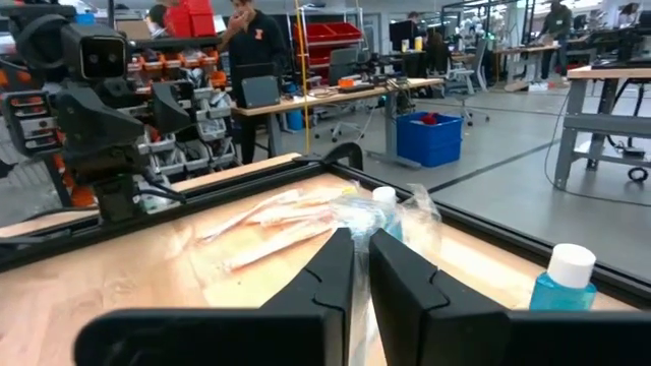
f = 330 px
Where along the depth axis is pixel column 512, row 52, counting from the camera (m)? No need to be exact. Pixel column 512, row 52 sits 4.9 meters from the camera.
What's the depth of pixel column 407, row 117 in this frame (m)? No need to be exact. Pixel column 407, row 117 appears at a camera distance of 3.0 meters.
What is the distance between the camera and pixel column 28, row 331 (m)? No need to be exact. The distance between the lens and pixel column 28, row 331 is 0.3 meters.
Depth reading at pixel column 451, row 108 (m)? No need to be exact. Pixel column 451, row 108 lies at roughly 4.1 meters from the camera.
